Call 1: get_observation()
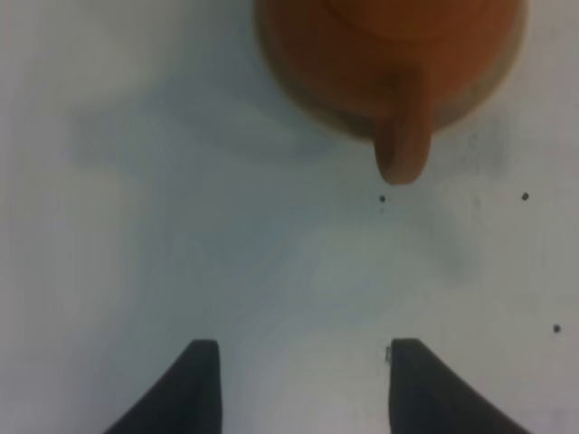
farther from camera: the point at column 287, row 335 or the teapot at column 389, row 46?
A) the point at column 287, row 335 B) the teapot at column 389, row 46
A

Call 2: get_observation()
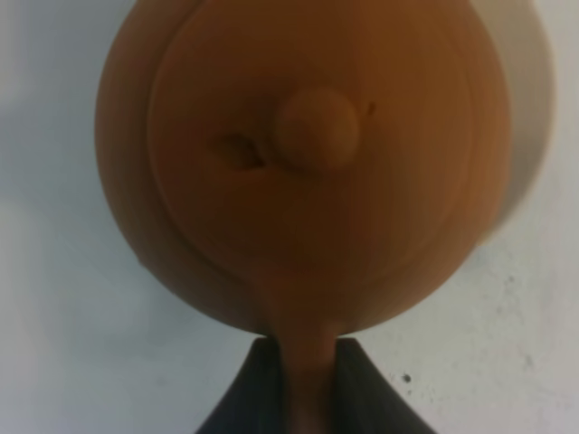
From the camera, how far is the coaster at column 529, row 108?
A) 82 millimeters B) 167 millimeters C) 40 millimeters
B

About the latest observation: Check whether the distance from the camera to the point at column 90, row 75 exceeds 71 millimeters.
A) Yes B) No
A

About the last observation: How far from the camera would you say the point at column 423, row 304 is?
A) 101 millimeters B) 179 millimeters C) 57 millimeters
B

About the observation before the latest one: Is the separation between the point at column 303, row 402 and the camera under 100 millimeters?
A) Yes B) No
B

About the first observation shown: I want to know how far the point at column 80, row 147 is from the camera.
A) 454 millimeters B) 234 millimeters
B

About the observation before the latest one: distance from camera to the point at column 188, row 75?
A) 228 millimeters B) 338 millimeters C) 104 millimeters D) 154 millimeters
A

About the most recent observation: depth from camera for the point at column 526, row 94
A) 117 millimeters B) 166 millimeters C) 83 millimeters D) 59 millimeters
B

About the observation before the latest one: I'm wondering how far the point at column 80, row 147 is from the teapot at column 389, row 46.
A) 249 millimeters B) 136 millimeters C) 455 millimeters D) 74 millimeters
B

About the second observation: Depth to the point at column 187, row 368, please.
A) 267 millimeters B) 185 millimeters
B

